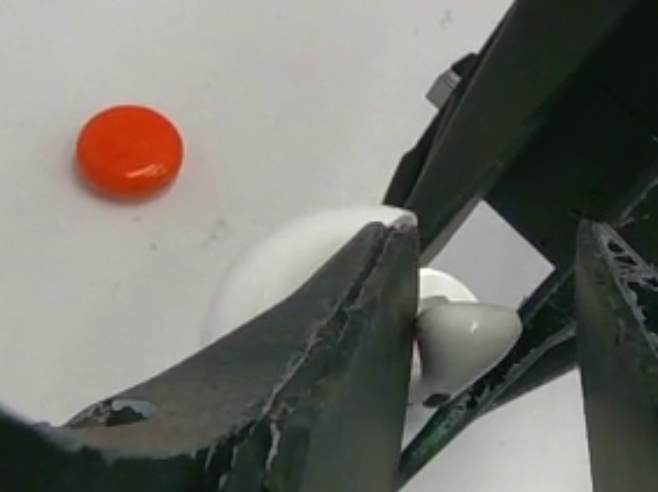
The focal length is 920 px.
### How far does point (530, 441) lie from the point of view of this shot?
~44.6 cm.

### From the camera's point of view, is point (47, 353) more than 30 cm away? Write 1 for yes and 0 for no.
1

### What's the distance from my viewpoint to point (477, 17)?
~57.3 cm.

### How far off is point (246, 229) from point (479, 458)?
~15.8 cm.

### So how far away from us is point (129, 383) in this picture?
~42.5 cm.

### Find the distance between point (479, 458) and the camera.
~43.8 cm.

